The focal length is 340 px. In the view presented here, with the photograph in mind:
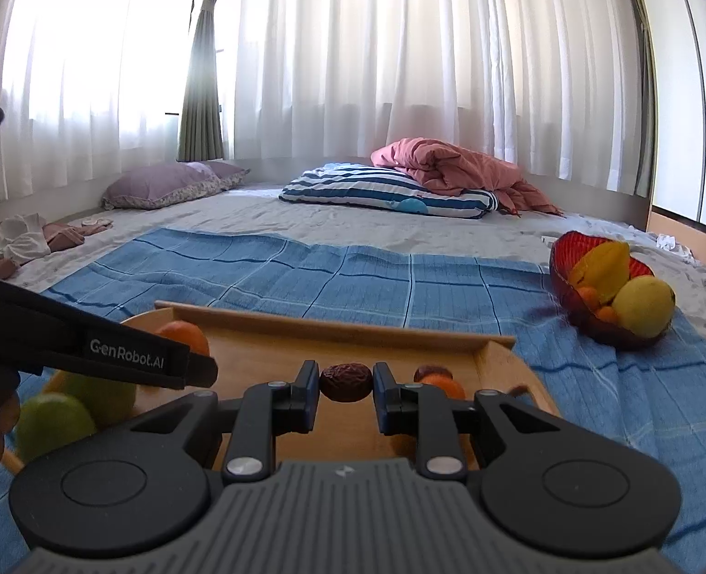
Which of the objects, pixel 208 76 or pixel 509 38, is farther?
pixel 208 76

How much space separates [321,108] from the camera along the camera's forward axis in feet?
4.860

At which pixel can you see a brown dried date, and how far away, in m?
(347,381), 0.129 m

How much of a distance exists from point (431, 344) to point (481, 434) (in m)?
0.233

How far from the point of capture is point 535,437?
62 millimetres

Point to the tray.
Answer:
(304, 335)

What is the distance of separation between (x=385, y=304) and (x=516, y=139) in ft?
4.421

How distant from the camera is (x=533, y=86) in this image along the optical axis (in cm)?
122.8

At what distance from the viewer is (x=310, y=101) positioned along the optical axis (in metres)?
1.472

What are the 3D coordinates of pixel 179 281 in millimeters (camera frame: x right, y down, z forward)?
(-227, -8, 410)

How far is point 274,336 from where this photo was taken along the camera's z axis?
0.321 meters

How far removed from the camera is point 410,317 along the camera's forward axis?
1.264 ft

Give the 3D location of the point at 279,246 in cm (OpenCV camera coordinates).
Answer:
(-12.4, -6.9, 56.7)

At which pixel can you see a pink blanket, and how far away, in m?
(451, 170), 0.990 m

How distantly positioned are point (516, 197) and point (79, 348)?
144.6 centimetres

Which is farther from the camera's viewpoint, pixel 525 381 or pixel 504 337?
pixel 504 337

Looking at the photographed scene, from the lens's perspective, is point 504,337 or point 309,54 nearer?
point 504,337

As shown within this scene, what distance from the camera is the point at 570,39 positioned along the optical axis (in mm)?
1061

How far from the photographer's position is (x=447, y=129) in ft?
4.605

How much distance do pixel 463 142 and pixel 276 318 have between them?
1430 mm
